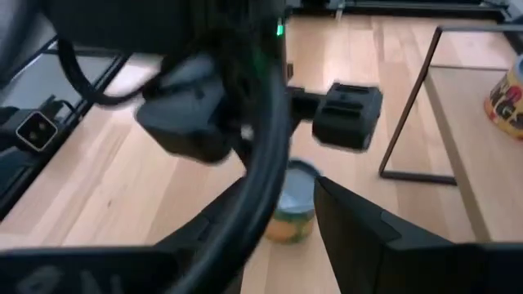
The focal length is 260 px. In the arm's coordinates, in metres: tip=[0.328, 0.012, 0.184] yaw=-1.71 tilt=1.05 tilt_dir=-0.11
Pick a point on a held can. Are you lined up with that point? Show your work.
Held can: at (290, 204)
Going straight down, the gripper lands at: (281, 293)
Gap right in the picture ≈ 0.010 m
Gap up in the picture ≈ 0.061 m
Picture right, in the arm's axes = (cos(yaw), sin(yaw)) = (cos(-1.71), sin(-1.71)) = (-0.139, -0.990)
Picture up, in the arm's axes = (-sin(yaw), cos(yaw)) = (0.990, -0.139)
Move = gap right × picture right + gap up × picture up = 0.010 × (-0.139, -0.990) + 0.061 × (0.990, -0.139) = (0.059, -0.018) m
Target = tip + move = (0.328, 0.012) + (0.059, -0.018) = (0.387, -0.006) m
Length of the move = √(0.059² + (-0.018)²) = 0.062 m
Lined up (within 0.02 m)? 0.062 ≥ 0.02, so no
